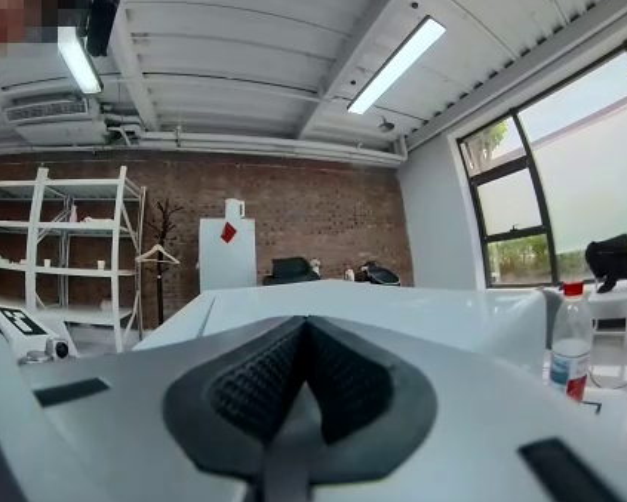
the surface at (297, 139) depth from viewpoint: 2.443 m.
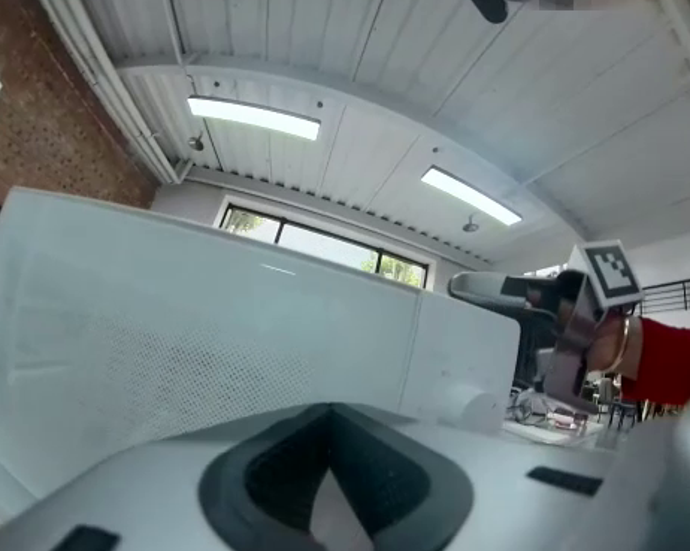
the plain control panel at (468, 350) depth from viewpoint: 0.123 m.
